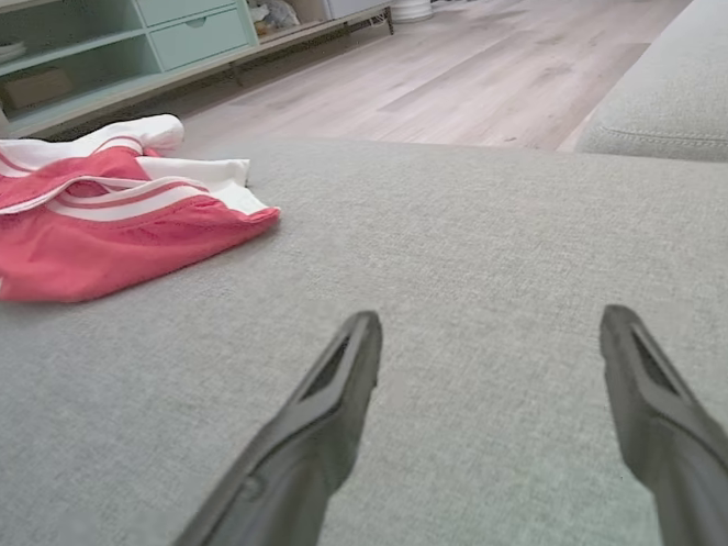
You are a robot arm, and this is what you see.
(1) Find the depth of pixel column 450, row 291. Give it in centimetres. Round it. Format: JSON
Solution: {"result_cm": 26}
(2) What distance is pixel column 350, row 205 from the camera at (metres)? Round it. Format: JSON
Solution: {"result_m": 0.37}
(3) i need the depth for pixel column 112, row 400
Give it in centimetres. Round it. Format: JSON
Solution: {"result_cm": 27}
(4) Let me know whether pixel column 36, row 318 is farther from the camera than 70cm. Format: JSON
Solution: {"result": false}
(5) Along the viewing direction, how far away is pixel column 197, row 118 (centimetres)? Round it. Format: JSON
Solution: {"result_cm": 226}
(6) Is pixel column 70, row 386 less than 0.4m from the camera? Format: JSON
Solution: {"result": true}
